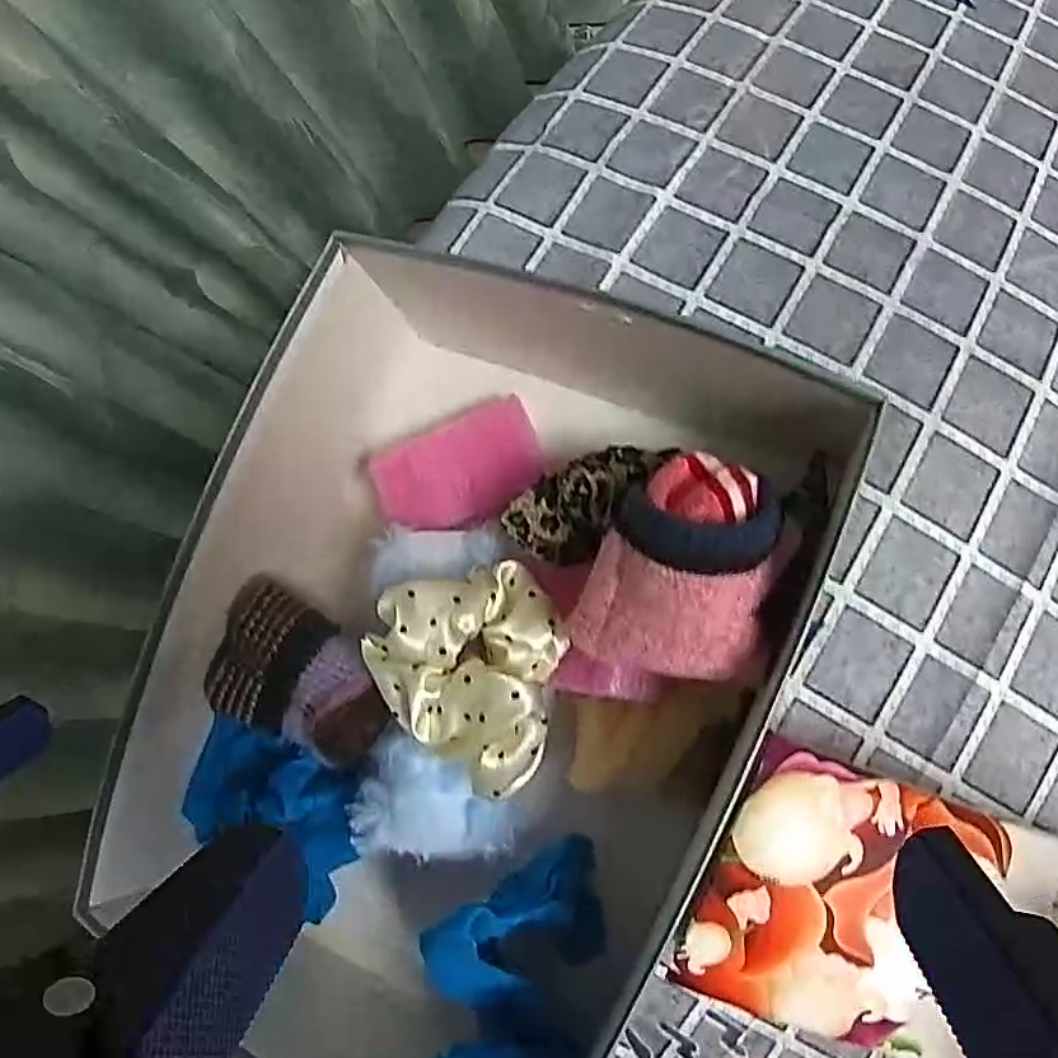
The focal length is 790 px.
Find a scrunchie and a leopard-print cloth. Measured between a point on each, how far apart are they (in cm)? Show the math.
Scrunchie: at (459, 684), depth ≈ 24.3 cm
Leopard-print cloth: at (565, 511), depth ≈ 26.6 cm
Gap across the image ≈ 6.5 cm
Depth gap = 26.6 - 24.3 = 2.3 cm
Distance = sqrt(gap across the image^2 + depth gap^2) = sqrt(6.5^2 + 2.3^2) = 6.9 cm
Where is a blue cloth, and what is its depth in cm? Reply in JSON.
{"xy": [254, 776], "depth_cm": 30.1}
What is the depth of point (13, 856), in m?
0.70
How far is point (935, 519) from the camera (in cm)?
30.0
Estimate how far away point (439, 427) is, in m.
0.34
